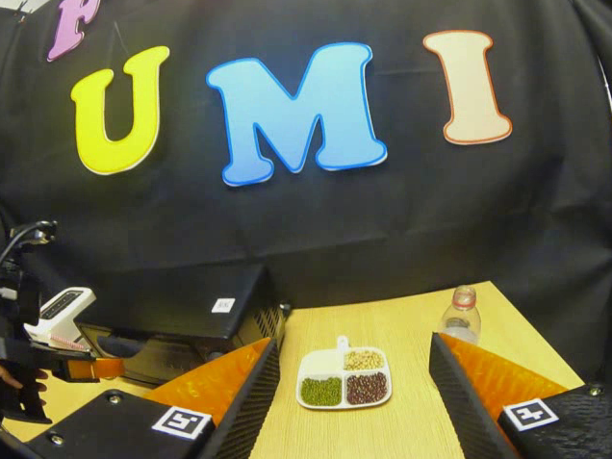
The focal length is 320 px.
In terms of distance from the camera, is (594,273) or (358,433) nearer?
(358,433)

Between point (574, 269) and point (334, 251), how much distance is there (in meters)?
0.642

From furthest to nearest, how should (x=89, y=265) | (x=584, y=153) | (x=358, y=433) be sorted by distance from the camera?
(x=89, y=265), (x=584, y=153), (x=358, y=433)

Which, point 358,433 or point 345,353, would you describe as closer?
point 358,433

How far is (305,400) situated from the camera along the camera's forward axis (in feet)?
1.402

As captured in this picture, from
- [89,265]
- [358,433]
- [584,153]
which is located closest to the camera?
[358,433]

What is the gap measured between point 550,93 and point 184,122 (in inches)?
33.66

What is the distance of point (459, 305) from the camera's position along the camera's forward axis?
0.341 metres

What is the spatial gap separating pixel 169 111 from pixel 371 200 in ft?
1.643

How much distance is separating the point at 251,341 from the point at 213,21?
736mm

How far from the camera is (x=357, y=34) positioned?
1.688 ft

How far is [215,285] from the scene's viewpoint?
0.524 meters

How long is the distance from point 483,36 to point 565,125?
31.4 cm

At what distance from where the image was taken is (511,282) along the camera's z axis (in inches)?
25.23

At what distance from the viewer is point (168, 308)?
1.500ft

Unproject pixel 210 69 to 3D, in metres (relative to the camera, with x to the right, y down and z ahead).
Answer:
(-0.219, -0.382, 0.560)

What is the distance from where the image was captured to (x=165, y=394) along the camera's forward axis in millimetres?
94

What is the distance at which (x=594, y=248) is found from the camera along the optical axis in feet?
1.791

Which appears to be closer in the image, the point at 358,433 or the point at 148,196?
the point at 358,433

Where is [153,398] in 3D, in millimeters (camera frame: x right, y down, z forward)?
(-60, 72, 89)

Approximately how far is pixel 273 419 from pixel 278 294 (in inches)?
13.99

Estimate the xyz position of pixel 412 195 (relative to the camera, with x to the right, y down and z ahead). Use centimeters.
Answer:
(22.0, -7.9, 61.0)

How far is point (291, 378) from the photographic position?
0.500 meters
